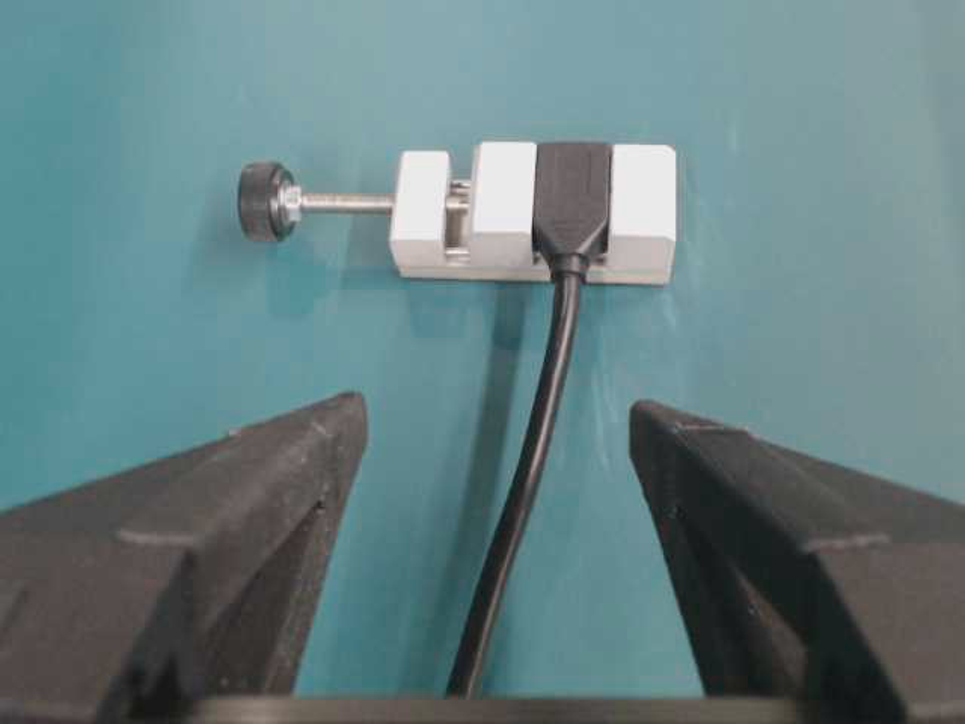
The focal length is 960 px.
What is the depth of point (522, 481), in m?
0.194
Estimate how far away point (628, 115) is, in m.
0.252
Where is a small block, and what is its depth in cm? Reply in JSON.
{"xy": [504, 166], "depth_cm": 21.9}
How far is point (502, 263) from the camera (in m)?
0.223
